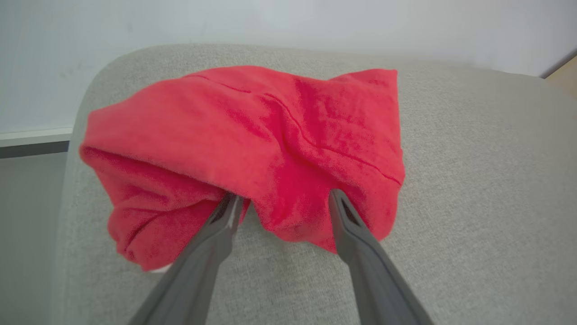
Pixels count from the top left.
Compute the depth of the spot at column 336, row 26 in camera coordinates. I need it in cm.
Approximately 37.2 centimetres

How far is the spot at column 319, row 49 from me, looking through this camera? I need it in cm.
Approximately 40.2 centimetres

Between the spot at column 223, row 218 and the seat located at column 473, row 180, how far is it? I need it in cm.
Approximately 22.2 centimetres

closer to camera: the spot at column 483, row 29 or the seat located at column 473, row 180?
The seat located at column 473, row 180

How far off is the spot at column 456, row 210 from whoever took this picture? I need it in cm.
Approximately 17.3 centimetres

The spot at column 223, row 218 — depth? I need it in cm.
Approximately 8.7 centimetres

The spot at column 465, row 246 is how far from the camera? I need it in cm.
Approximately 15.9 centimetres

